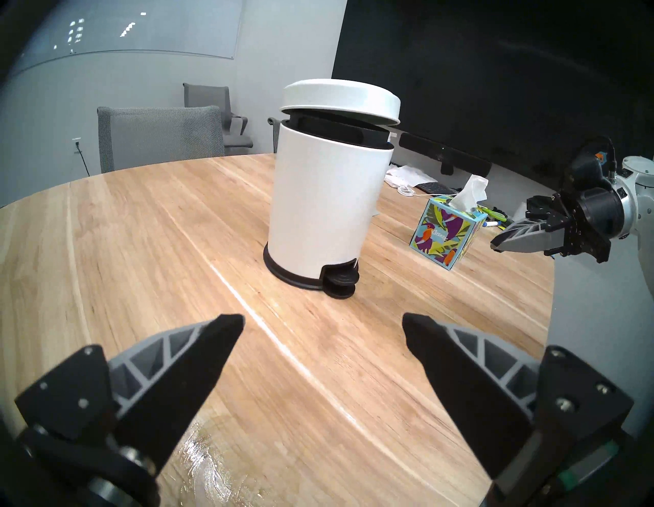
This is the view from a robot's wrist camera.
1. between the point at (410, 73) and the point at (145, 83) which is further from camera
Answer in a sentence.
The point at (145, 83) is more distant.
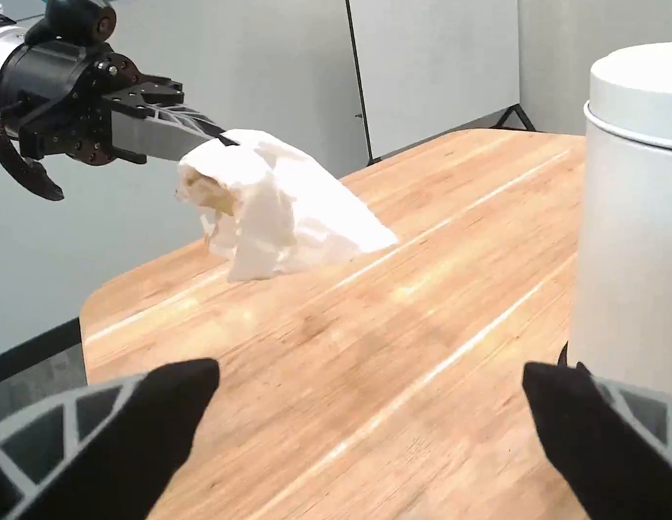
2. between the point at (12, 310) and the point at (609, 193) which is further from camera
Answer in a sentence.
The point at (12, 310) is more distant.
